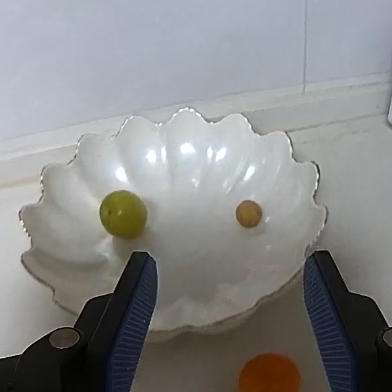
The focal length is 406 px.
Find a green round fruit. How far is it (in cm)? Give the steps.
Pixel: (124, 215)
Endpoints: (99, 208), (147, 221)
Apparent size = √((147 - 99)² + (221 - 208)²) = 50 px
Real size ≈ 4.9 cm
Distance = focal length × real size / apparent size = 406 × 4.9 / 50 = 39.8 cm
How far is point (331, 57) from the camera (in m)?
0.52
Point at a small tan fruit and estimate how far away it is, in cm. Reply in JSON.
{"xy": [248, 213], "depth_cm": 39.8}
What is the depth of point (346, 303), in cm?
8.7
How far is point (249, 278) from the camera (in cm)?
35.2
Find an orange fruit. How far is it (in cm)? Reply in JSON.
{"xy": [268, 381], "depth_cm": 25.5}
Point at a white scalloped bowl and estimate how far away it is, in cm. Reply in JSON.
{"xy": [290, 187], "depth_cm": 39.7}
